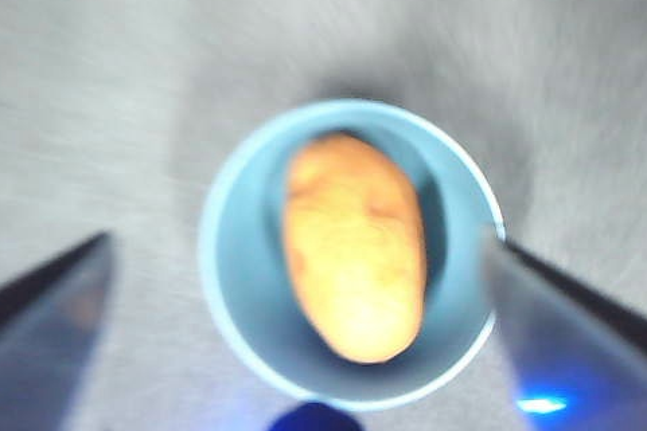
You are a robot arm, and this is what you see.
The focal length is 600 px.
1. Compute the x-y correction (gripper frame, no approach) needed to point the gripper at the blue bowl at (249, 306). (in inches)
left 1 in, then down 4 in
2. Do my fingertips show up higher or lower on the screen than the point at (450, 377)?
higher
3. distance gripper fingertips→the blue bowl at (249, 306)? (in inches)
roughly 5 in
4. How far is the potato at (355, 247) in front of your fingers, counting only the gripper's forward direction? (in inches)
roughly 3 in
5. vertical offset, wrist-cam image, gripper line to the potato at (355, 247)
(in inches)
down 2 in
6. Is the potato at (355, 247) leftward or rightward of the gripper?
right
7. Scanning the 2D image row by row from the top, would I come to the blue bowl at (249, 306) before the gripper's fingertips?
no
